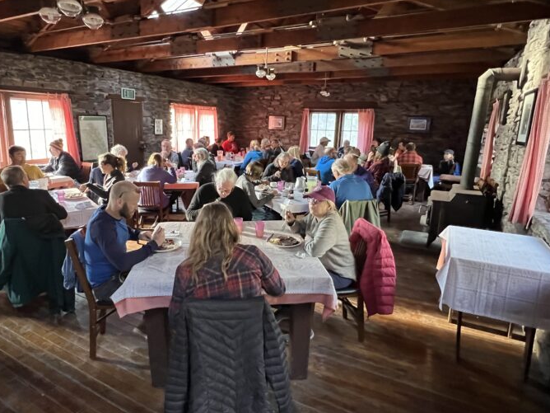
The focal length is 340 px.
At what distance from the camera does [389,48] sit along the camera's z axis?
226 inches

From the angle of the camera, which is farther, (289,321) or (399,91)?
(399,91)

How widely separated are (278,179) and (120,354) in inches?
129

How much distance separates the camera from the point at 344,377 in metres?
2.34

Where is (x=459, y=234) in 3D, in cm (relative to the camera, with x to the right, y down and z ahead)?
(138, 20, 277)

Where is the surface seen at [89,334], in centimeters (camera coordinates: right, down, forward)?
(-143, 97, 253)

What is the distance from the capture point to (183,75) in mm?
8378

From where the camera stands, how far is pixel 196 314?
1.41 metres

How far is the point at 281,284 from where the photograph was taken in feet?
5.64

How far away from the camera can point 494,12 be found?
3700mm

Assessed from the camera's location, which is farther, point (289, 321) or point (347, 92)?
point (347, 92)

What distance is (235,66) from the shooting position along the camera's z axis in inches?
294

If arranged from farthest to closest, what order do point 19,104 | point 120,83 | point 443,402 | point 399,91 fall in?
1. point 399,91
2. point 120,83
3. point 19,104
4. point 443,402

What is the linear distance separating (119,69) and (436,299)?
22.7ft

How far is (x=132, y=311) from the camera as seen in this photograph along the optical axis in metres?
1.92

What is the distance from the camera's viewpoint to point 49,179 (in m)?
4.48

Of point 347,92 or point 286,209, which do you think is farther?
point 347,92

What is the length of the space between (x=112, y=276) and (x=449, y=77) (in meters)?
8.74

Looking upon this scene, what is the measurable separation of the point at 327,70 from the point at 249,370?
22.3ft

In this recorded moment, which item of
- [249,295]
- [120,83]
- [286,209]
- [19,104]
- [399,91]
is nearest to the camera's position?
[249,295]

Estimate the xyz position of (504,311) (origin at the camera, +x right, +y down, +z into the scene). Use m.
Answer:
(1.39, 0.63, 2.29)

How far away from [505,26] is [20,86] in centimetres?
705

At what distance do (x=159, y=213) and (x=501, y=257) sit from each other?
145 inches
